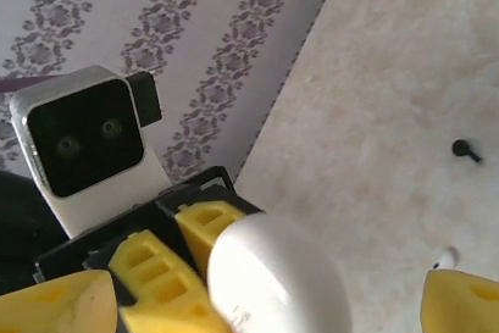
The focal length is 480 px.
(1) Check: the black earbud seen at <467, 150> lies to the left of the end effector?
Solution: no
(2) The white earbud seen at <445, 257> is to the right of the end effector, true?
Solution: yes
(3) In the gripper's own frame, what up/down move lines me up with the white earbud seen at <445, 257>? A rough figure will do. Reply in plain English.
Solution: The TCP, moving up or down in the end effector's frame to center on the white earbud seen at <445, 257>, needs to go 22 cm down.
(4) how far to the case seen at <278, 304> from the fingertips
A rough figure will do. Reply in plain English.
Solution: 3 cm.
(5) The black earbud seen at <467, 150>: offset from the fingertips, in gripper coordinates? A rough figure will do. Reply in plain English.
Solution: Move the gripper 18 cm right, 15 cm down and 30 cm forward.
